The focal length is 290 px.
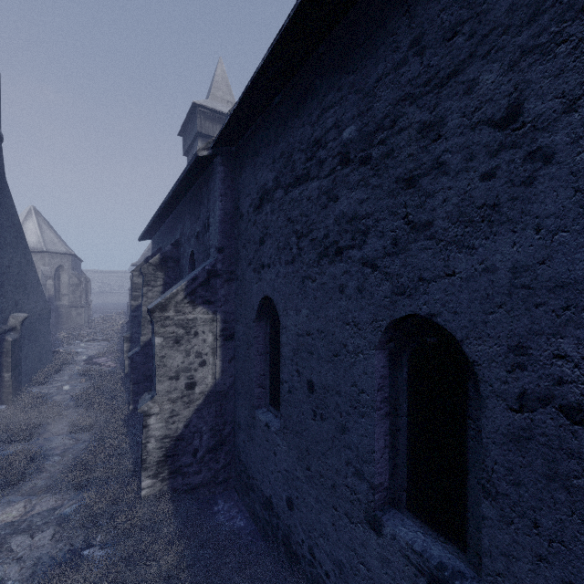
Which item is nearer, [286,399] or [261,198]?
[286,399]

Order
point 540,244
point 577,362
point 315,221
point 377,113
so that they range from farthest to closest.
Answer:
point 315,221 > point 377,113 > point 540,244 > point 577,362

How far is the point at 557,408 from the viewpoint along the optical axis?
1.68 meters

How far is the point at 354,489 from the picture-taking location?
10.2 feet

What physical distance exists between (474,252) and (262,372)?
4.25m

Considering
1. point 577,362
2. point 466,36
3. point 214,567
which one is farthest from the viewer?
point 214,567

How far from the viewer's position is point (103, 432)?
8.14 m

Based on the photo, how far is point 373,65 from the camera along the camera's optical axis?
9.43 ft

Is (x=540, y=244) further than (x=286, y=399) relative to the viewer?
No

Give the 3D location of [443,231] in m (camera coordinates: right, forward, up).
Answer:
(1.18, 2.26, 0.47)

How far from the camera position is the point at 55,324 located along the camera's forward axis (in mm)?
28047

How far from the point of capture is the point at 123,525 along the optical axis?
5074mm

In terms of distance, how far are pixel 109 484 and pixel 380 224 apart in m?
7.16

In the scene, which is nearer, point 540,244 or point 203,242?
point 540,244

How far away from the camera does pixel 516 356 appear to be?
1.86 m

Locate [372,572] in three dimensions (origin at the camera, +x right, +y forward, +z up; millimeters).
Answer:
(803, 2904, -2791)

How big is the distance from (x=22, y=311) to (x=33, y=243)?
20417 mm

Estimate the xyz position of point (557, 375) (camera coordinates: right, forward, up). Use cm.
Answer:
(153, 169, -48)

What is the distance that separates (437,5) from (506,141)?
54.0 inches

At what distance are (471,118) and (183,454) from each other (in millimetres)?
6805

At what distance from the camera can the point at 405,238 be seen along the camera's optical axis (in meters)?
2.56

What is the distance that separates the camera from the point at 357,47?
307 centimetres

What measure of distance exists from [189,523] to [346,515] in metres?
3.22
